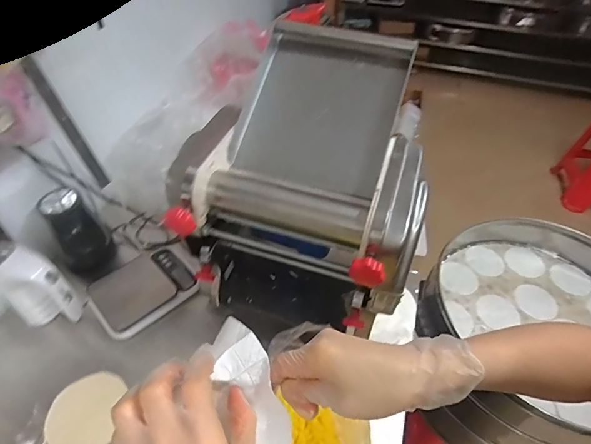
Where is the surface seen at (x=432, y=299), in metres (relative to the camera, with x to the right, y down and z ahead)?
(0.296, 0.168, 0.828)

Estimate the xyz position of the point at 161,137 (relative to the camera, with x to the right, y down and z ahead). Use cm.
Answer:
(-33.4, -21.1, 95.4)

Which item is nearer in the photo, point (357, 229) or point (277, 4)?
point (357, 229)

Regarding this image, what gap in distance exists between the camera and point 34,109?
2.074 feet

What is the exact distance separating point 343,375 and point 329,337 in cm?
3.2

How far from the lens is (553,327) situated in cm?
36.1

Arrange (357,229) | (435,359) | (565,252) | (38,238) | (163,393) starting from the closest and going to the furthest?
(163,393) < (435,359) < (357,229) < (38,238) < (565,252)

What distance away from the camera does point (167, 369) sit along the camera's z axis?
274mm

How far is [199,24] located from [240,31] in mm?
506

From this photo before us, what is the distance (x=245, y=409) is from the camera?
304mm

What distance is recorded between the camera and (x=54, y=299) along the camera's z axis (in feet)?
2.280

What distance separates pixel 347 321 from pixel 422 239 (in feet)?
3.488

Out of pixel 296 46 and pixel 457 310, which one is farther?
pixel 457 310

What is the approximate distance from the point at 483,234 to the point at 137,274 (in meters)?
0.890

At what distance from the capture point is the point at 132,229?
2.924 ft

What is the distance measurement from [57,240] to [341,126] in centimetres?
63.4

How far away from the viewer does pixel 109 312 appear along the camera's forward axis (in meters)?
0.749

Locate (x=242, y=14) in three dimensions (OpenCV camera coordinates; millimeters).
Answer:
(-240, -942, 1741)

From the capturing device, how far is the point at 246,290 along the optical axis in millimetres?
817

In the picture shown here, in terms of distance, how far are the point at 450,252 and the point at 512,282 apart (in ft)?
0.544

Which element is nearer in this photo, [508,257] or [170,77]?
[508,257]

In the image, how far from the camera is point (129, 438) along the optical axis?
24.9 cm

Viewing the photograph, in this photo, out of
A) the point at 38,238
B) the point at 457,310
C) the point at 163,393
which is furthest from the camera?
the point at 457,310
